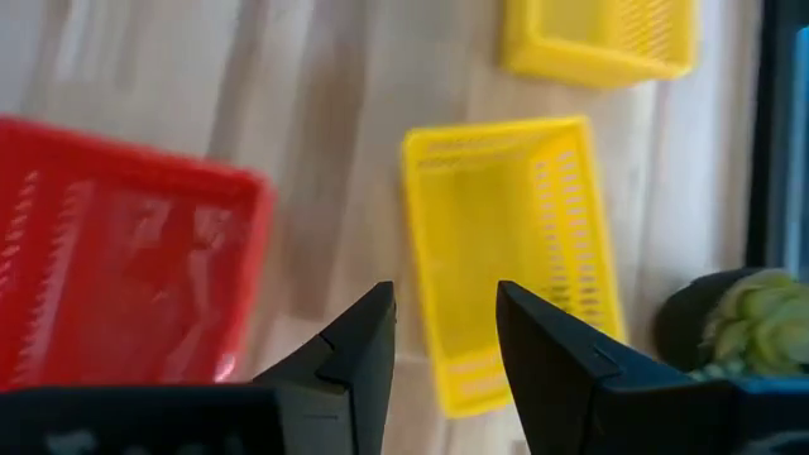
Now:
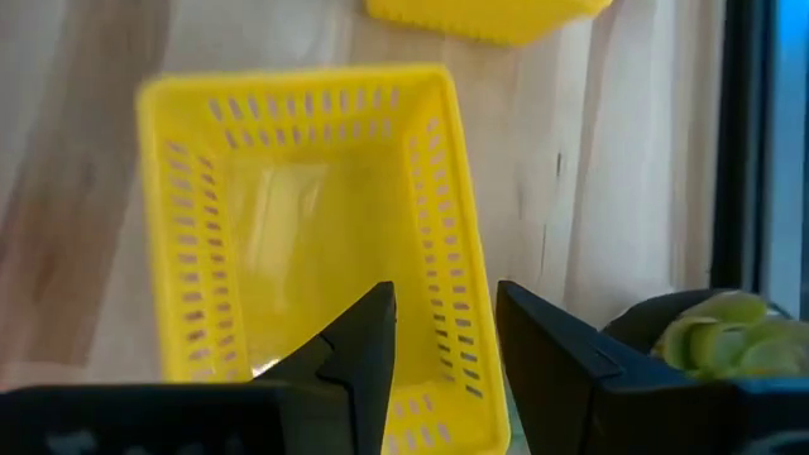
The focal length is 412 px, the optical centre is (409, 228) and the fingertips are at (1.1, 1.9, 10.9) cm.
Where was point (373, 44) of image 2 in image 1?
[504, 88]
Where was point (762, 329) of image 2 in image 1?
[794, 293]
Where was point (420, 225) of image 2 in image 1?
[543, 223]
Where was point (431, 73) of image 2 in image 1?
[573, 122]
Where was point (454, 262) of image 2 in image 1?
[582, 250]
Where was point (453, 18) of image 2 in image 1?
[569, 73]
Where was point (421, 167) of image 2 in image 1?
[549, 182]
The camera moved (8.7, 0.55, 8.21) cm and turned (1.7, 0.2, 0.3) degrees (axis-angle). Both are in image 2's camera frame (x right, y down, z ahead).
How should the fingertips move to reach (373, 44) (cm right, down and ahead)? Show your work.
Match in image 1: (504, 88)
Lens distortion: small
Corrected for the turn = (504, 88) rotated by (-1.7, -0.2, -0.3) degrees = (501, 101)
Disparity in x = 501 - 373 = 128 px
Pixels from centre = 501 - 409 = 92 px
Depth = (focal length * move right - pixels from centre * move ahead) / disparity = (412 * 8.7 - 92 * 8.21) / 128 = (3584.4 - 755.32) / 128 = 2829.08 / 128 = 22.1 cm
Right of the camera = (x - centre x) * depth / focal length = (373 - 409) * 22.1 / 412 = -1.9 cm
Down from the camera = (y - centre y) * depth / focal length = (44 - 228) * 22.1 / 412 = -9.9 cm
From the fingertips = (right, down, depth) - fingertips = (-1.9, -9.9, 22.1) - (1.1, 1.9, 10.9) = (-3.0, -11.8, 11.2) cm
Is that point where the fingertips would close? no
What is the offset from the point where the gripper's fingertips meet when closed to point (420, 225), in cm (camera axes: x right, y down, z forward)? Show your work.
Match in image 1: (543, 223)
Lens distortion: small
Corrected for the turn = (543, 223) rotated by (-1.7, -0.2, -0.3) degrees = (541, 235)
Disparity in x = 541 - 420 = 121 px
Pixels from centre = 541 - 409 = 132 px
Depth = (focal length * move right - pixels from centre * move ahead) / disparity = (412 * 8.7 - 132 * 8.21) / 121 = (3584.4 - 1083.72) / 121 = 2500.68 / 121 = 20.7 cm
Right of the camera = (x - centre x) * depth / focal length = (420 - 409) * 20.7 / 412 = 0.6 cm
Down from the camera = (y - centre y) * depth / focal length = (225 - 228) * 20.7 / 412 = -0.2 cm
From the fingertips = (right, down, depth) - fingertips = (0.6, -0.2, 20.7) - (1.1, 1.9, 10.9) = (-0.5, -2.1, 9.8) cm
Is that point where the fingertips would close? no
